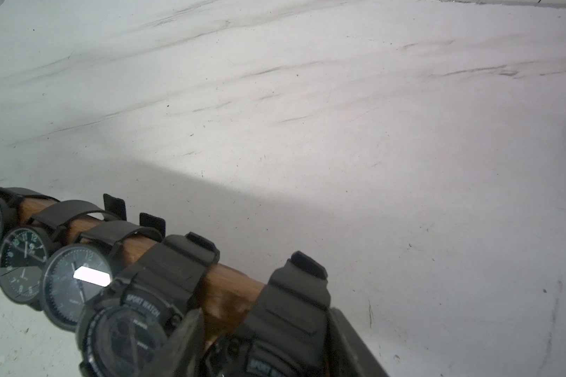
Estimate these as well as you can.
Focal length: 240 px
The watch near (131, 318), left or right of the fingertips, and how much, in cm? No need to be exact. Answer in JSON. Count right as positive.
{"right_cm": -6}
